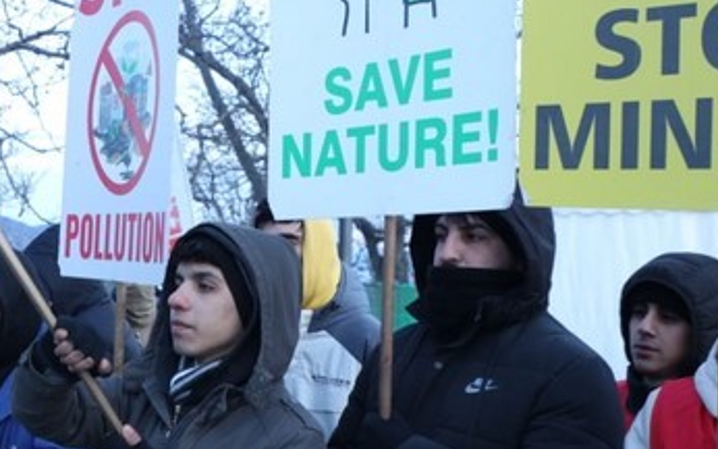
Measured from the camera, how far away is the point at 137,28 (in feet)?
12.2

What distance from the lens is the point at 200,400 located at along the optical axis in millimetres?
3053

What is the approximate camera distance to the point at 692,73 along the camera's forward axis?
2.31 m

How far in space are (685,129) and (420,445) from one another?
0.91 m

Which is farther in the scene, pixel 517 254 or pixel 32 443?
pixel 32 443

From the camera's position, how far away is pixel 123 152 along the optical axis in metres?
3.74

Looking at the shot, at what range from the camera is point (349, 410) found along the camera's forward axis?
3.25 meters

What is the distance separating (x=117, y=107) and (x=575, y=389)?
1582mm

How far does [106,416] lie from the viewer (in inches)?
121

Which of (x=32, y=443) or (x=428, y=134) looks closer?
(x=428, y=134)

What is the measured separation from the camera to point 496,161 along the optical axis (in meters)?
2.76

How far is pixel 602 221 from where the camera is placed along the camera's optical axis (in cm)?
1178

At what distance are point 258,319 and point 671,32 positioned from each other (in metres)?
1.16

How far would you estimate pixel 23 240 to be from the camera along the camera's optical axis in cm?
495

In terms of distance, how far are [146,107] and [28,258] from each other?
3.68 feet

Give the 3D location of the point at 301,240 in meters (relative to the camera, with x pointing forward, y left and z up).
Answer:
(4.36, 0.18, -0.05)

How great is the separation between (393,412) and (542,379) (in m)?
0.39

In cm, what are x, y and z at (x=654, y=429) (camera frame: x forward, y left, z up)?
(255, -52, -37)

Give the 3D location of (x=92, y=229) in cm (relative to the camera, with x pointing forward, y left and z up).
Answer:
(383, 76, -2)

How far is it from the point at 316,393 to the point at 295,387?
0.08 metres
